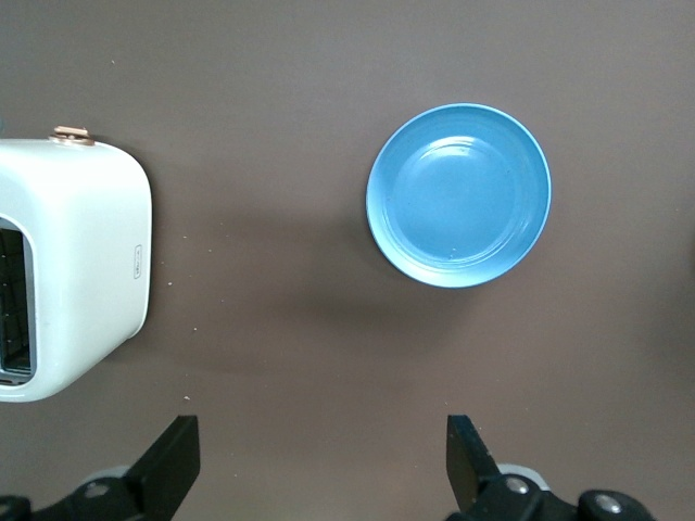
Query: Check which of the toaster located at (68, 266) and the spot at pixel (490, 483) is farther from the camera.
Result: The toaster located at (68, 266).
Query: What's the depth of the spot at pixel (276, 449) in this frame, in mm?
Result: Around 572 millimeters.
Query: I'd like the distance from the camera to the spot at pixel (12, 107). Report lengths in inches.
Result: Around 17.9 inches.
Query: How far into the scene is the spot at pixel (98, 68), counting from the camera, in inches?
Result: Around 17.4 inches.
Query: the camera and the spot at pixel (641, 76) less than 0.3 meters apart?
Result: No.
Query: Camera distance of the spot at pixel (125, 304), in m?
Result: Around 0.444 meters.
